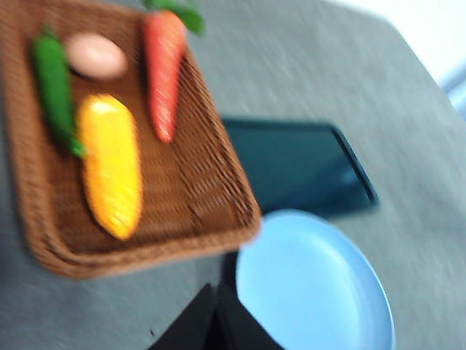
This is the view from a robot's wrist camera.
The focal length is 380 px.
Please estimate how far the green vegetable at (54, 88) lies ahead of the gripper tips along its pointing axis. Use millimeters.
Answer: 263 millimeters.
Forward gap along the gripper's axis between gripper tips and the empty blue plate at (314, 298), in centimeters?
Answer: 25.2 centimeters.
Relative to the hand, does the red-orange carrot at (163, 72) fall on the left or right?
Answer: Left.
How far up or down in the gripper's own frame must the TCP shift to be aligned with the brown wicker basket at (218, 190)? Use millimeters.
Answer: 51 millimeters down.
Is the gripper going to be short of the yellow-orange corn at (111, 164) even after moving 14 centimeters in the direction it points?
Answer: Yes.
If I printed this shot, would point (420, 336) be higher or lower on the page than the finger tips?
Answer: Lower.
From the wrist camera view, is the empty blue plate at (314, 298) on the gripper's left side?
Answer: No.
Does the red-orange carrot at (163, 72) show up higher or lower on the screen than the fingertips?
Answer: Higher.
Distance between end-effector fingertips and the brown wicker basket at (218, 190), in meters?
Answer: 0.259 meters.
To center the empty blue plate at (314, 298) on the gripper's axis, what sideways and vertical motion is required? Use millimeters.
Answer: 108 millimeters right; 176 millimeters down.
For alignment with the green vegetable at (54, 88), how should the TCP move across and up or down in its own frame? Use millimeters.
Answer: 150 millimeters left; 45 millimeters up.
